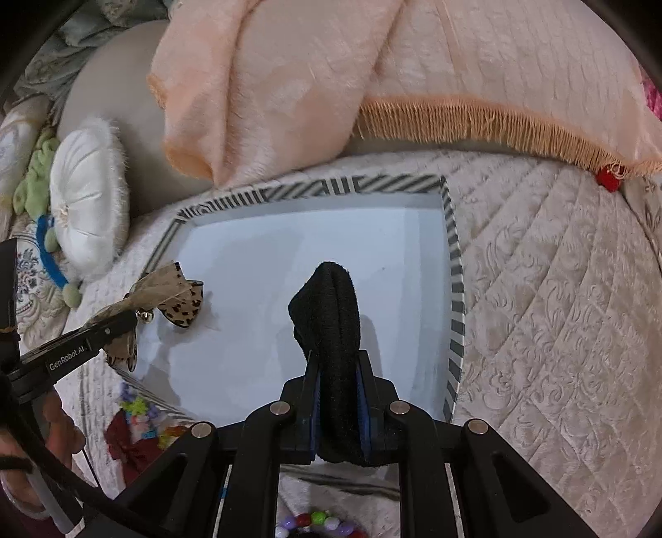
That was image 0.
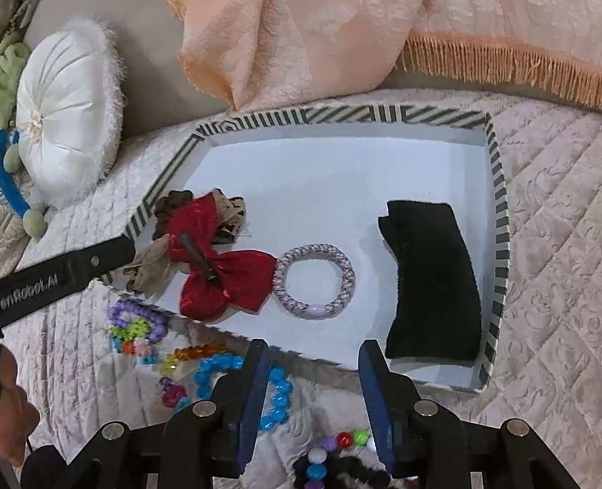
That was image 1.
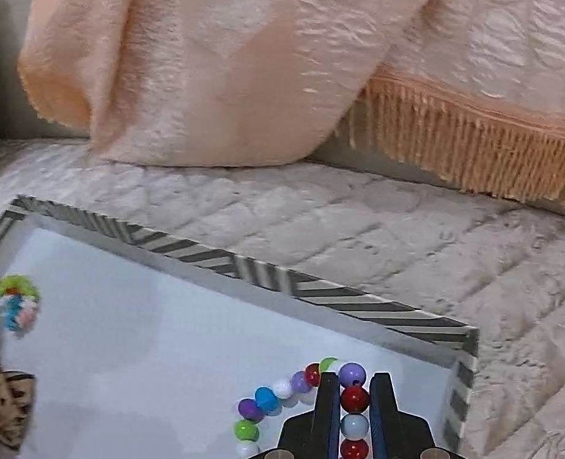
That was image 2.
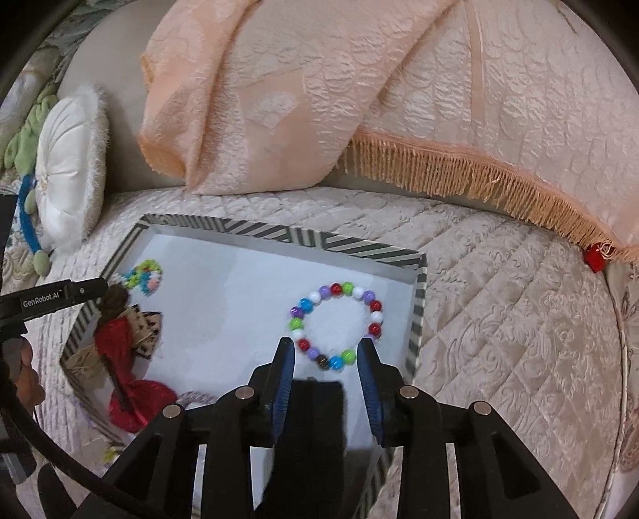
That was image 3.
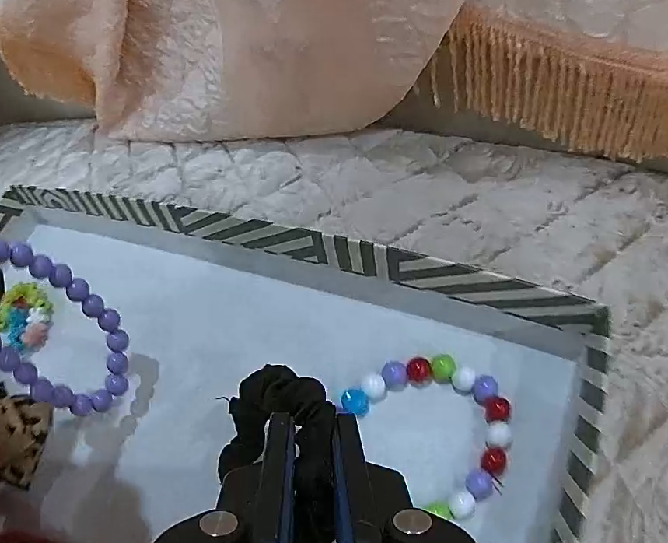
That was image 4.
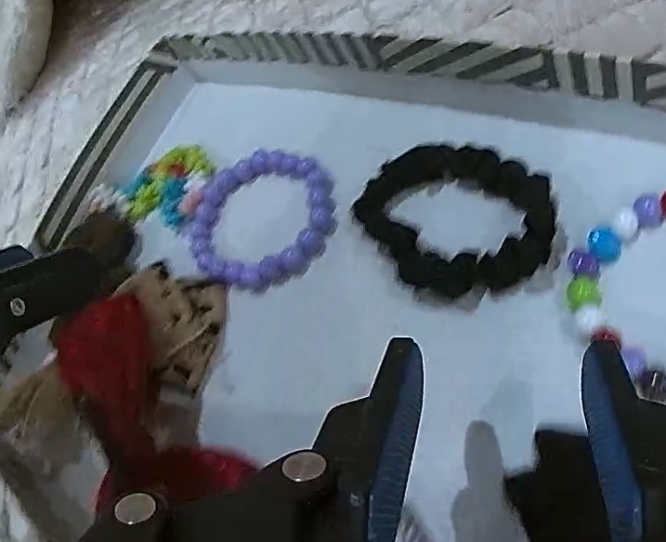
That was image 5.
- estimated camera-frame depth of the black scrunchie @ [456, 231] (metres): 0.19
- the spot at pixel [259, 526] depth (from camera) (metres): 0.07
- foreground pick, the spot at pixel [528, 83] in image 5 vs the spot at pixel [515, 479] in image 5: spot at pixel [515, 479] in image 5
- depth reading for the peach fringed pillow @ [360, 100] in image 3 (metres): 0.16
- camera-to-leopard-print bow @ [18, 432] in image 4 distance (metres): 0.17
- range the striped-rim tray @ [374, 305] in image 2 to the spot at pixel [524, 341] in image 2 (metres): 0.08
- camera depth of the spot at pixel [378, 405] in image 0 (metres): 0.08
